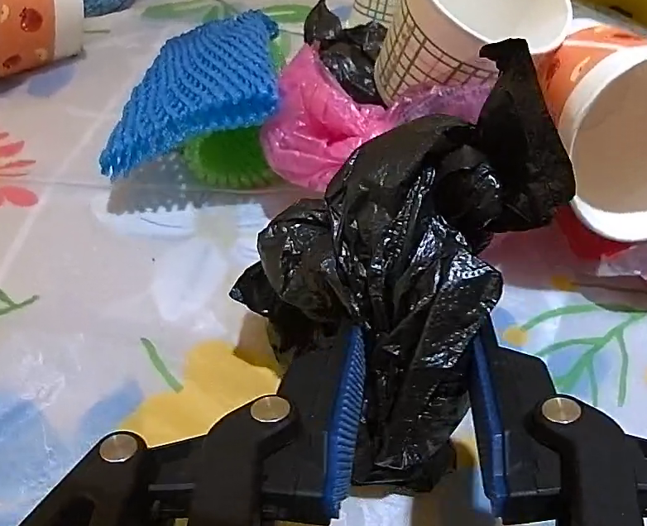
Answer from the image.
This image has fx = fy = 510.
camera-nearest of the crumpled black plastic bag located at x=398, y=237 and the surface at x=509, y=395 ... the surface at x=509, y=395
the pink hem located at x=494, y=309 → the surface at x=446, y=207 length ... pink hem not visible
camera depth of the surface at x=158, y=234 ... 7.6 in
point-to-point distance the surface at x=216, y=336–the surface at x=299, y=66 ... 4.1 in
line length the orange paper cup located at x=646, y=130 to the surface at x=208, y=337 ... 6.5 in
